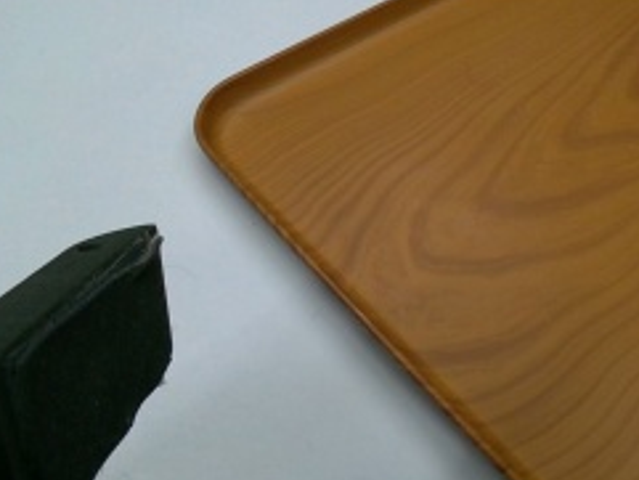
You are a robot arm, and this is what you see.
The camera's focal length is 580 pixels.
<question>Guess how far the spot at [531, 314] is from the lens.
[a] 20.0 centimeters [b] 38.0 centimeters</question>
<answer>a</answer>
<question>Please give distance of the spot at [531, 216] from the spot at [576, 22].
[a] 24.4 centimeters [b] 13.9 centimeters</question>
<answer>b</answer>
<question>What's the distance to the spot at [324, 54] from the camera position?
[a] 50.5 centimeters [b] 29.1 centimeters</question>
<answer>b</answer>
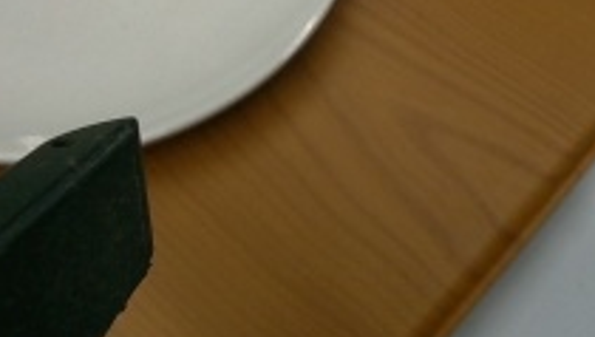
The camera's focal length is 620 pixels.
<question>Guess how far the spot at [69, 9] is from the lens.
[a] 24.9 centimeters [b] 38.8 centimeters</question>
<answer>a</answer>
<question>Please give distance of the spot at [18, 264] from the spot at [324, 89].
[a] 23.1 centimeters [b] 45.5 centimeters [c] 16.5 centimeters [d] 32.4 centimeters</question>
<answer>c</answer>
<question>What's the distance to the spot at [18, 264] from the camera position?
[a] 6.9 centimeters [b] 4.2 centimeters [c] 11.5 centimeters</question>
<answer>a</answer>
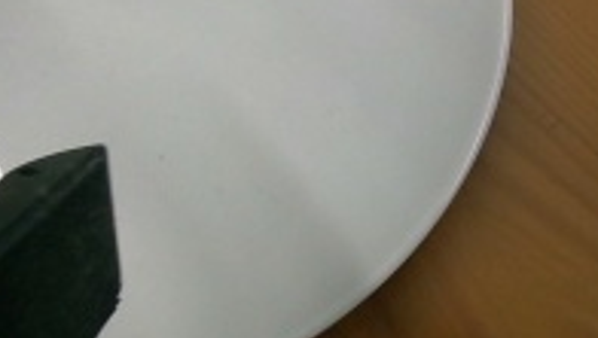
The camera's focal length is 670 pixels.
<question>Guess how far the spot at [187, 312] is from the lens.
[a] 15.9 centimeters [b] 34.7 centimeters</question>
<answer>a</answer>
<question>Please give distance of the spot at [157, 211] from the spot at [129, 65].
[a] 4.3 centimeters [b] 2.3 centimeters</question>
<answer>a</answer>
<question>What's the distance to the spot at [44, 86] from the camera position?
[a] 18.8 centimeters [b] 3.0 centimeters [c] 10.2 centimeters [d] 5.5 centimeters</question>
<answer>a</answer>
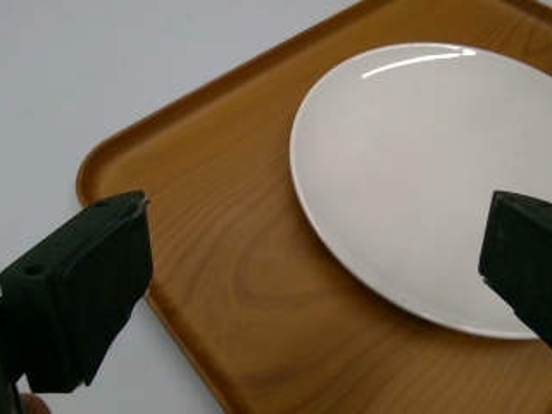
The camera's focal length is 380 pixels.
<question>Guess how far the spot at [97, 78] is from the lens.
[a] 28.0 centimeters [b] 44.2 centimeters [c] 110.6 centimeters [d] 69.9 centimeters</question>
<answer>a</answer>
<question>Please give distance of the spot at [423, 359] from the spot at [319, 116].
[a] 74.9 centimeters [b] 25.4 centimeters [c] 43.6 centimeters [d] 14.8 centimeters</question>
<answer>d</answer>
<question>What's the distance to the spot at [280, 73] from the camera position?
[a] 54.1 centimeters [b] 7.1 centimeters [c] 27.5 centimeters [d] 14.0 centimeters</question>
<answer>c</answer>
